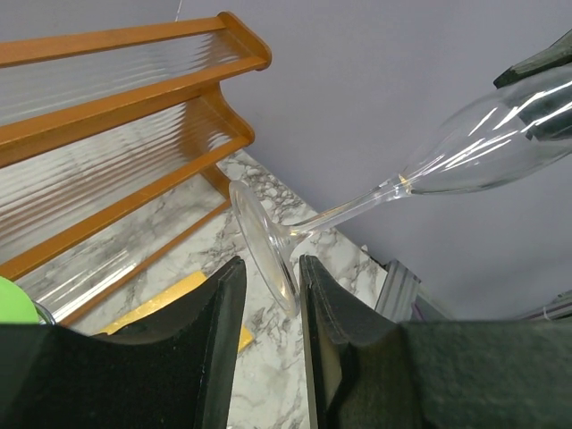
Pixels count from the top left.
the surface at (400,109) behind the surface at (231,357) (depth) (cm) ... 56.9
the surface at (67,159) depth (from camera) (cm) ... 60.5
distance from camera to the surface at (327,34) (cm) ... 66.2
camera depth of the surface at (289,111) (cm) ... 78.6
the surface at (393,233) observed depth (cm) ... 84.4
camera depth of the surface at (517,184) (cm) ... 64.8
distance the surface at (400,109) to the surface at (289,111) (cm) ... 24.4
